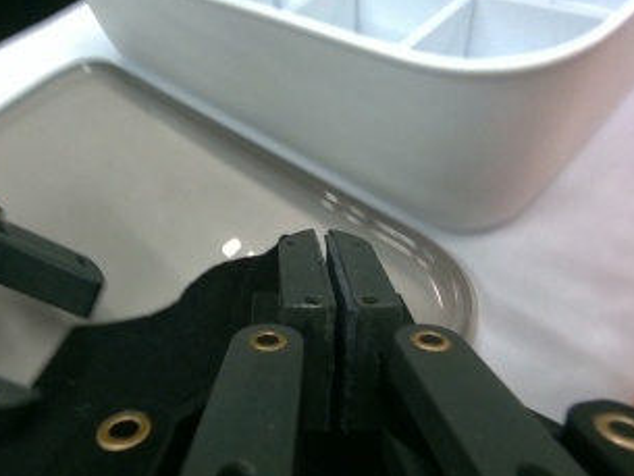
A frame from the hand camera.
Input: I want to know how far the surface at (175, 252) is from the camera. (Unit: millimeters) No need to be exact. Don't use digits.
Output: One hundred ninety-four millimetres.
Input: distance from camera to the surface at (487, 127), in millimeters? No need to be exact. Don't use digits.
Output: One hundred thirty-one millimetres.
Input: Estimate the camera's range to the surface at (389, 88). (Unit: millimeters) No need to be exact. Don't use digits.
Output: One hundred thirty-seven millimetres.
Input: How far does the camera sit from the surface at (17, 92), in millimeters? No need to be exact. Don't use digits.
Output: Three hundred millimetres.
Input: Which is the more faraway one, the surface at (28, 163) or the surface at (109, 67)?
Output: The surface at (109, 67).
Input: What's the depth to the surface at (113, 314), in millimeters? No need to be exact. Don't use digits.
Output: One hundred seventy-eight millimetres.
